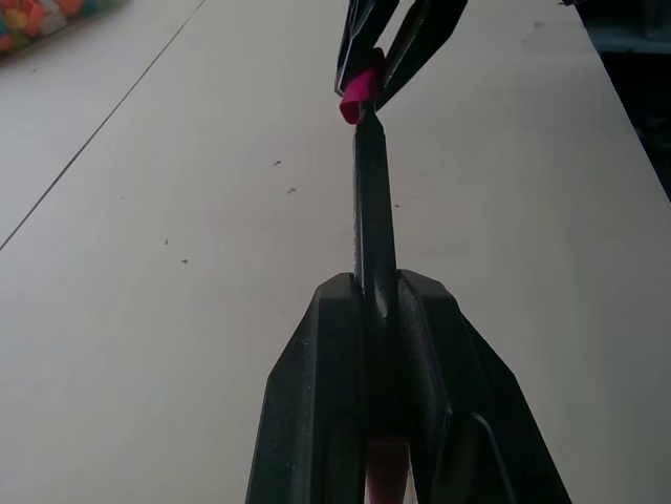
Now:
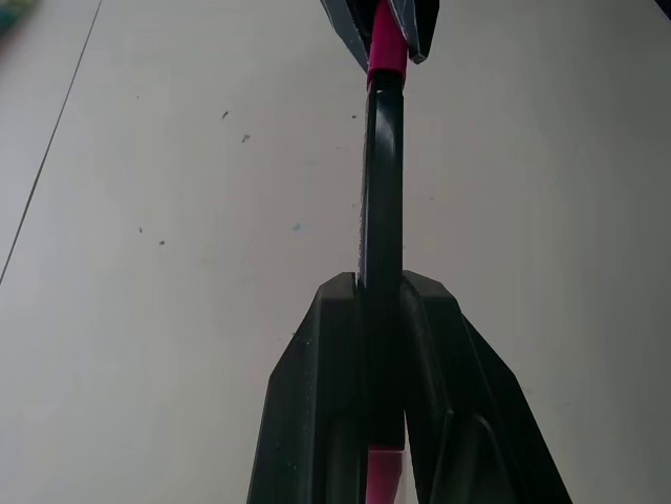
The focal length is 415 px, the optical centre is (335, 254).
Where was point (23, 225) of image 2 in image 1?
[49, 198]
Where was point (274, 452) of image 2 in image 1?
on the gripper
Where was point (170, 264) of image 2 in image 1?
[191, 284]
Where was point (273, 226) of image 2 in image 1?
[301, 280]
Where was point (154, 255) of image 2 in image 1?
[177, 271]
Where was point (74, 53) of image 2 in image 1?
[146, 57]
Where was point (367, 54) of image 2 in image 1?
moved
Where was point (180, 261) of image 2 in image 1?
[203, 285]
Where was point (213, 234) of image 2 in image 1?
[241, 270]
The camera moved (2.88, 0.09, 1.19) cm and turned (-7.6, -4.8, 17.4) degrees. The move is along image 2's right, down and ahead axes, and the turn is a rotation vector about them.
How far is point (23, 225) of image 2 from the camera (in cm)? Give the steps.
In image 1: (49, 198)
Lens distortion: small
With the camera's turn undone = (49, 198) rotated by (7.6, 4.8, -17.4) degrees = (83, 227)
Shift in x = 83 - 23 = 60 px
Pixels from centre = 83 - 335 = -252 px
Depth = (focal length * move right - pixels from centre * move ahead) / shift = (415 * 2.88 - (-252) * 1.19) / 60 = (1195.2 - (-299.88)) / 60 = 1495.08 / 60 = 24.9 cm
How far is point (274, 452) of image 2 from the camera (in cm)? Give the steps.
In image 1: it moves with the camera, so can't triangulate
Depth by eye ≈ 5.7 cm
